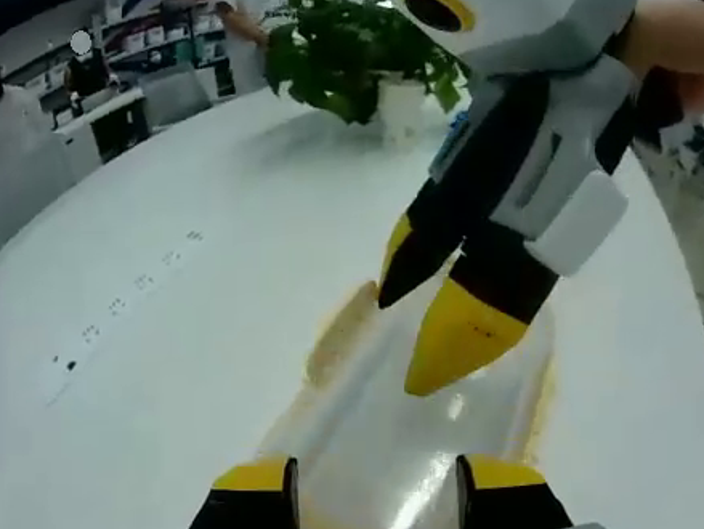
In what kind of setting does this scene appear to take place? An indoor room with shelves
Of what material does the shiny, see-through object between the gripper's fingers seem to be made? Clear plastic
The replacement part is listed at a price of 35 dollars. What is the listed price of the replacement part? 35 dollars
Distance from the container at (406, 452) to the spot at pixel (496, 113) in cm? ~19.5cm
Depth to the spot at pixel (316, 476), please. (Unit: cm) ~17.8cm
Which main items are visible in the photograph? Robotic grippers, a clear tray-like object, a leafy plant
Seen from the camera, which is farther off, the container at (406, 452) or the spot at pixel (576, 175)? The container at (406, 452)
